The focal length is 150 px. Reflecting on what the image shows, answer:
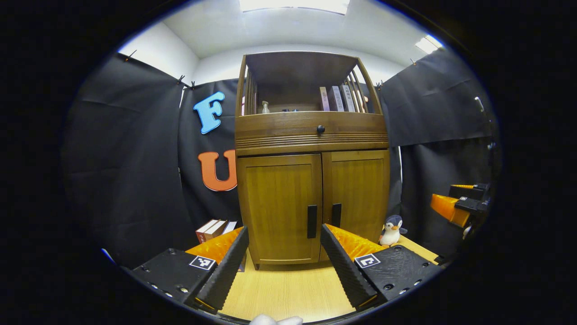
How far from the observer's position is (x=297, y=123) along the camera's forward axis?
424 millimetres

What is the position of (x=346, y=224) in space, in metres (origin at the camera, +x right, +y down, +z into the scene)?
(0.205, 0.230, 0.421)

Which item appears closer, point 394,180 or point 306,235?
point 306,235

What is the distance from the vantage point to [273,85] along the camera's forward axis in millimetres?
719

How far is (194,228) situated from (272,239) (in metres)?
0.778

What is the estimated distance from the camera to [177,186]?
2.469 ft

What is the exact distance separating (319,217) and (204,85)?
1.248 metres

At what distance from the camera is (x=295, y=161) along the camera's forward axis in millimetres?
423

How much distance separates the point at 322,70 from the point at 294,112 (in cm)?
43.2

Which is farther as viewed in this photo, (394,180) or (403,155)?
(394,180)

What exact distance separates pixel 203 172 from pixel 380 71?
1990mm

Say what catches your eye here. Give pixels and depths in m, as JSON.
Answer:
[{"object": "brown wooden shoe cabinet", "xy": [311, 135], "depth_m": 0.422}, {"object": "small penguin toy", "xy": [391, 230], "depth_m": 0.473}]

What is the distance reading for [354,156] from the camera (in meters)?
0.418

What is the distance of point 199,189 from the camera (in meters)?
0.840

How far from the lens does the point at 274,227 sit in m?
0.431

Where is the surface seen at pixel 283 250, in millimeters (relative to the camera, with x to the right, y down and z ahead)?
(-10, 351, 435)

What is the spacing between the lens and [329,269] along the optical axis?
17.47 inches

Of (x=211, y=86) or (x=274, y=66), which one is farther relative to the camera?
(x=211, y=86)
